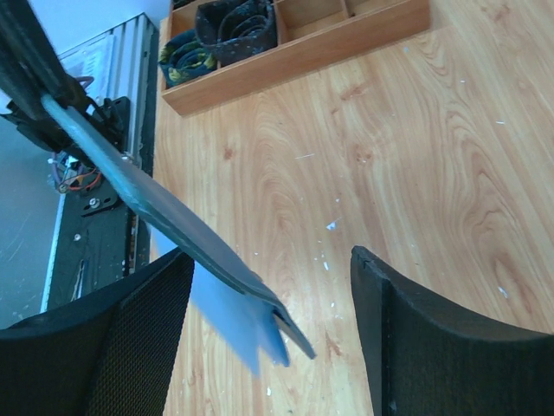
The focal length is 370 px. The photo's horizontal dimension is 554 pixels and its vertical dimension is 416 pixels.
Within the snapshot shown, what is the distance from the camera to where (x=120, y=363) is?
85 mm

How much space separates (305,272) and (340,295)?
0.138 feet

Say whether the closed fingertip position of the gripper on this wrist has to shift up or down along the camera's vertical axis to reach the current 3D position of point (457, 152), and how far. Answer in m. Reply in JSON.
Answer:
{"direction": "up", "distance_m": 0.074}

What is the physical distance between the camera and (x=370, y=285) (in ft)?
0.370

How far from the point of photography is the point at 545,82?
1.160 ft

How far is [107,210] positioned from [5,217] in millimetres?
223

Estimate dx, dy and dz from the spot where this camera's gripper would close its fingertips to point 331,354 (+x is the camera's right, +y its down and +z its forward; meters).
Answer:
(0.050, 0.112, 0.181)

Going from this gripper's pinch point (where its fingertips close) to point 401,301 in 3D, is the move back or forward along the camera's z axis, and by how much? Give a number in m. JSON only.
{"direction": "back", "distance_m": 0.061}

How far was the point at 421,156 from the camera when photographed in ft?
1.224

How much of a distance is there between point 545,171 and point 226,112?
374 mm

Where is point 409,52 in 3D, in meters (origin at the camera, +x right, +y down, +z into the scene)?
(0.156, -0.183, 0.432)

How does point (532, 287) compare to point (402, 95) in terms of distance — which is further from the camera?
point (402, 95)

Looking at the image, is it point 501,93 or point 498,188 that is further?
point 501,93

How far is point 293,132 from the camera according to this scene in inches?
17.70

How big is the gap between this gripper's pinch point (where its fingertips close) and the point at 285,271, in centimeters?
23.5

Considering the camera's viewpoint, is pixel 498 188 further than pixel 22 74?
Yes

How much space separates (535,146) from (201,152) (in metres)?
0.375

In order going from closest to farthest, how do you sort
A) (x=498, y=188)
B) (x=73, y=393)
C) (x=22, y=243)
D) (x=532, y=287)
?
1. (x=73, y=393)
2. (x=532, y=287)
3. (x=498, y=188)
4. (x=22, y=243)

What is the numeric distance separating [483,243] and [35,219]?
602 millimetres

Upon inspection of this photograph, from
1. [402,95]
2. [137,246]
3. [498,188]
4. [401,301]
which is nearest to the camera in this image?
[401,301]

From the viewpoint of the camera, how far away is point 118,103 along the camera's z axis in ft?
1.979

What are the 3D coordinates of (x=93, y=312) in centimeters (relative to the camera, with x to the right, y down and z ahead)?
(-3.9, 2.3, 8.1)

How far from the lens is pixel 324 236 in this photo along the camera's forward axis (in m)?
0.379

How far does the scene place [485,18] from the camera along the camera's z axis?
0.410 meters

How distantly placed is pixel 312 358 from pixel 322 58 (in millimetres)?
348

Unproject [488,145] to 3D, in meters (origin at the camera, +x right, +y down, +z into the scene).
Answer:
(0.204, -0.060, 0.351)

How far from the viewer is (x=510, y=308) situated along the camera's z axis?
0.291m
